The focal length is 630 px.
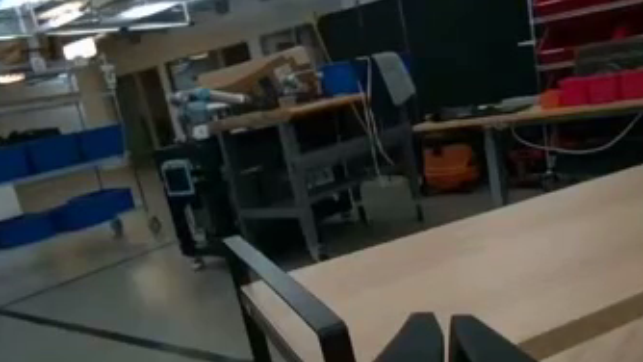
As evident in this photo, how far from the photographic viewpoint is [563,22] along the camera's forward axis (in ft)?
12.543

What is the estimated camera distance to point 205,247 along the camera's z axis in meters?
4.333

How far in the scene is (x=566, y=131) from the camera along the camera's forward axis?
334.7 cm

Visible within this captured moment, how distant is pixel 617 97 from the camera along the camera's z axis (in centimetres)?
281.1

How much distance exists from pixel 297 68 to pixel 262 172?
76.7 centimetres

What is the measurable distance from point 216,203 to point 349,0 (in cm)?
207.2

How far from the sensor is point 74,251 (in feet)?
17.629

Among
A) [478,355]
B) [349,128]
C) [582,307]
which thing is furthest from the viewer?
[349,128]

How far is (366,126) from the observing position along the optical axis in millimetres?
3773

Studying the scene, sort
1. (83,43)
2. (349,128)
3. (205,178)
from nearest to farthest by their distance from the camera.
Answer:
(349,128) → (205,178) → (83,43)

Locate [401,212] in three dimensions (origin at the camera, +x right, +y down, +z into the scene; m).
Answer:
(0.574, 0.229, 4.380)

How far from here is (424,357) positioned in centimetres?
8.2

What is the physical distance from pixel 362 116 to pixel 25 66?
2.762 metres

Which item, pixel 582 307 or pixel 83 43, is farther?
pixel 83 43

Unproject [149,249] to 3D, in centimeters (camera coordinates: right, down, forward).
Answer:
(-139.8, 57.7, 530.7)

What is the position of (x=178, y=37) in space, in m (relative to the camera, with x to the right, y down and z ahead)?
(-1.126, -1.136, 5.312)

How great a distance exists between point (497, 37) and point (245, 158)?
72.28 inches

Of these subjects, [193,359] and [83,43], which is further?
[83,43]

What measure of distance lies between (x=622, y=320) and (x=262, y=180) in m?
3.762

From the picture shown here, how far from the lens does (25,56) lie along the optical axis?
5.002 meters

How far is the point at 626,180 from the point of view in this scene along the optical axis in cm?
45.2

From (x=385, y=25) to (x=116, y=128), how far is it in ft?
7.433
